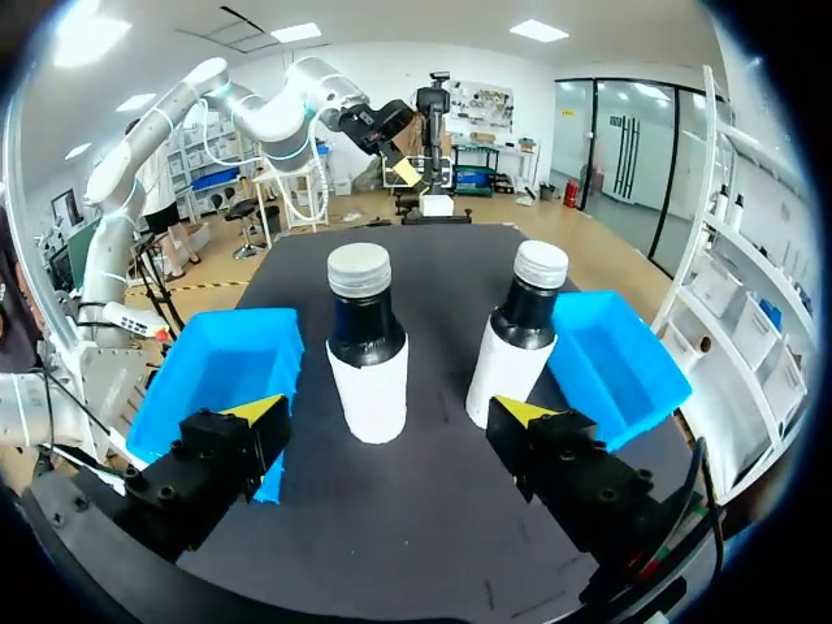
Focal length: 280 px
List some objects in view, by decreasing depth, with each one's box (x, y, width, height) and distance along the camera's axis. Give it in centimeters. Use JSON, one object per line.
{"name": "white storage bin", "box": [333, 179, 18, 17], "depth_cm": 378.0}
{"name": "red fire extinguisher", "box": [563, 179, 15, 29], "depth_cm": 346.5}
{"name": "blue plastic bin", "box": [191, 166, 49, 25], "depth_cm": 305.8}
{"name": "white box", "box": [420, 195, 34, 22], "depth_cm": 244.4}
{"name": "black stool", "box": [224, 199, 42, 60], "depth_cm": 214.5}
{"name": "blue plastic bin", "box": [127, 308, 177, 195], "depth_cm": 32.9}
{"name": "blue plastic bin", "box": [549, 291, 143, 160], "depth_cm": 32.3}
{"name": "black bottle", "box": [465, 240, 103, 188], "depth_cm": 19.8}
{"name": "black bottle", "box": [328, 243, 80, 200], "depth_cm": 18.3}

